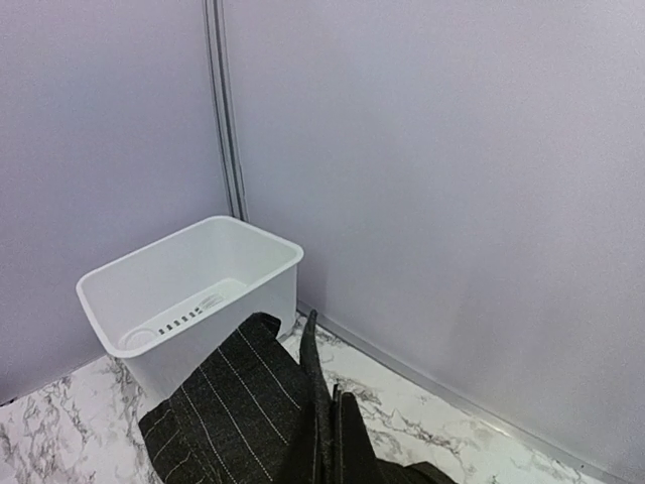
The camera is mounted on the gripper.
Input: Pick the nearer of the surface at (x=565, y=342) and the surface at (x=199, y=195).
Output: the surface at (x=565, y=342)
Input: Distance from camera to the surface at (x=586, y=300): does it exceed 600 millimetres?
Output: no
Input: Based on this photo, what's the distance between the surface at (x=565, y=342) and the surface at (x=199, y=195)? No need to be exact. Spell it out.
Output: seven hundred seventeen millimetres
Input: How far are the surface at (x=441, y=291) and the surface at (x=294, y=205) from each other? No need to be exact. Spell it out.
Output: three hundred eight millimetres
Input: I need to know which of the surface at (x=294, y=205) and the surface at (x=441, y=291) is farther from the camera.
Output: the surface at (x=294, y=205)
